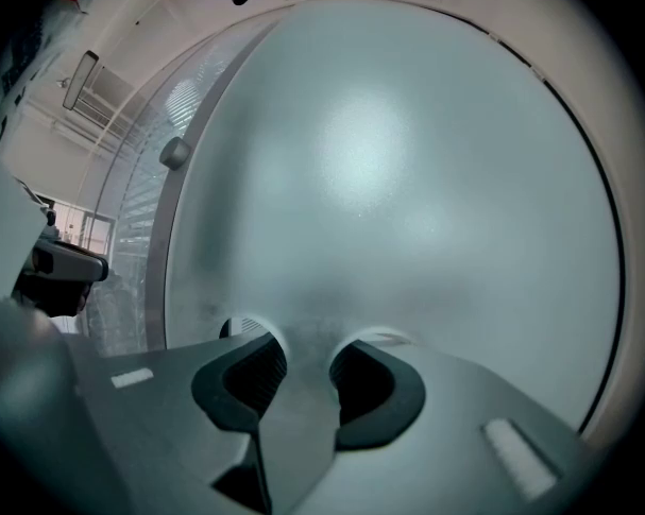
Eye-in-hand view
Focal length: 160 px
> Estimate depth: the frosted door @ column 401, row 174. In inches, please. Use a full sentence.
The distance between the camera and the frosted door @ column 401, row 174 comes out to 4.4 inches.
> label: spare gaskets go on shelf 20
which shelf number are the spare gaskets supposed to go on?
they go on shelf 20.
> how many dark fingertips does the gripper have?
two
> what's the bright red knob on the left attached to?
the knob is actually grey, and it's on the grey strip along the edge of the pale panel.
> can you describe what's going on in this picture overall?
a gripper is pointed at a big, pale, frosted-looking panel that fills most of the view. there's a grey strip with a knob along the panel's left side, and part of a bright room shows beyond it.
